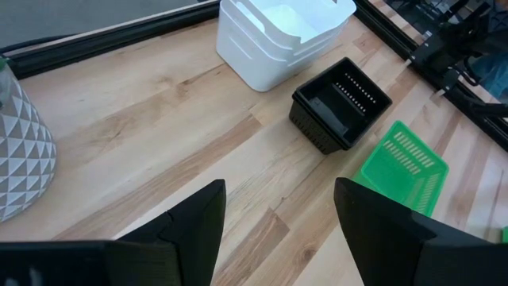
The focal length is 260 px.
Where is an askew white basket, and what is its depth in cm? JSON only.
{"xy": [271, 44], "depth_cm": 34.8}
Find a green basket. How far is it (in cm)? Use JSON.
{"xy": [402, 171], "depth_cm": 46.1}
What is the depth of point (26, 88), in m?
0.310
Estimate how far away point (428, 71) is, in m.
0.633
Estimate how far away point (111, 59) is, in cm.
36.8
